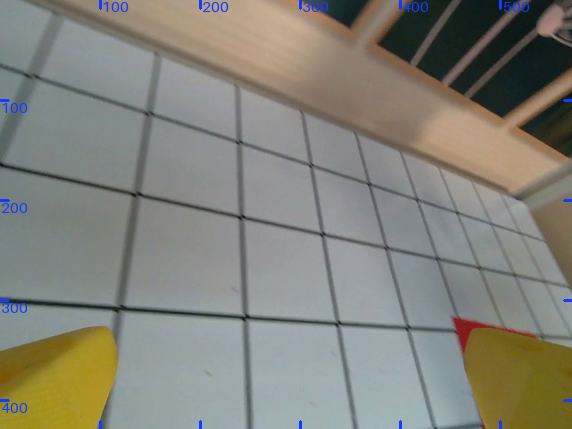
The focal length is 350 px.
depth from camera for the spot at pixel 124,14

0.400 meters.

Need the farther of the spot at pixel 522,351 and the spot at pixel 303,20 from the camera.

The spot at pixel 303,20.

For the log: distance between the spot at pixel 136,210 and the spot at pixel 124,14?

0.255 meters.

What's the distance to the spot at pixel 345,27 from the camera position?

0.445 meters.

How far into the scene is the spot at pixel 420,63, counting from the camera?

0.503 meters.

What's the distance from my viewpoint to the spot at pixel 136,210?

0.296 meters.

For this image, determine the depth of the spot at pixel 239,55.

0.458 meters.

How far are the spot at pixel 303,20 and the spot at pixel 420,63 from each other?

0.187 meters.

